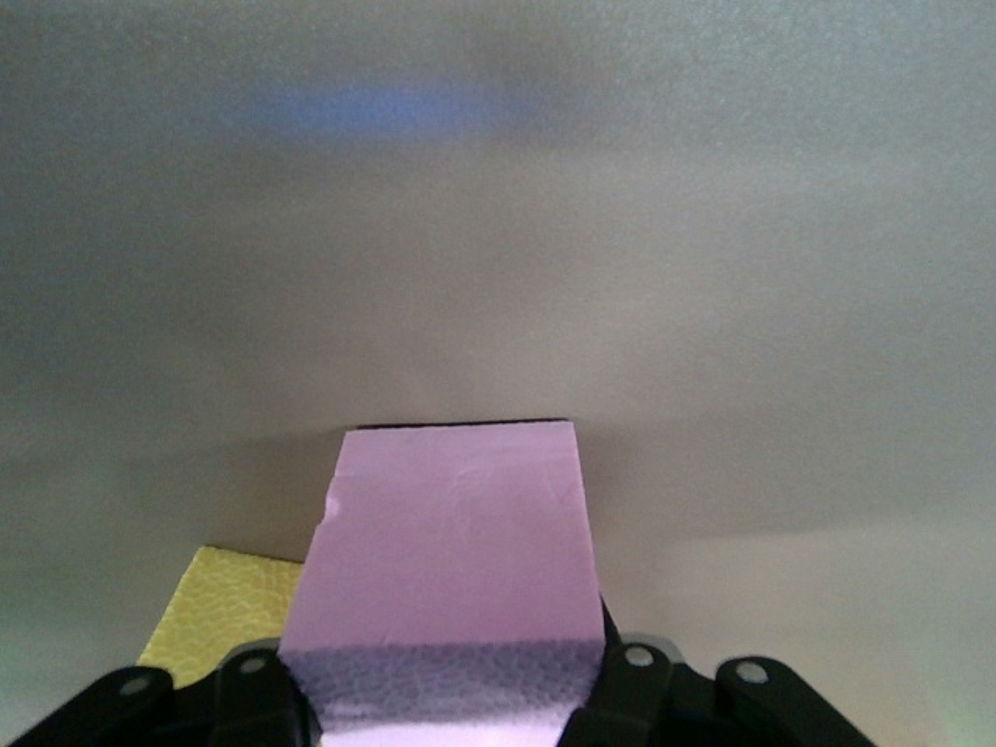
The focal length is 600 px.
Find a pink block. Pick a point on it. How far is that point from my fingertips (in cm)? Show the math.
Where the fingertips would meet: pixel (462, 595), depth: about 16.4 cm
Pink block: pixel (447, 607), depth: about 11.2 cm
Forward = object depth - fingertip depth = 11.2 - 16.4 = -5.2 cm
Right of the fingertips: about 0.1 cm
Down from the fingertips: about -1.7 cm
Total distance = sqrt(forward^2 + right^2 + down^2) = sqrt((-5.2)^2 + 0.1^2 + (-1.7)^2) = 5.5 cm
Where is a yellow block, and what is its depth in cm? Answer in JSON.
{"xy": [234, 598], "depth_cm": 16.9}
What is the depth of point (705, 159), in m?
0.124
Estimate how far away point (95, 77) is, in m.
0.116
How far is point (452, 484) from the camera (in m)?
0.138
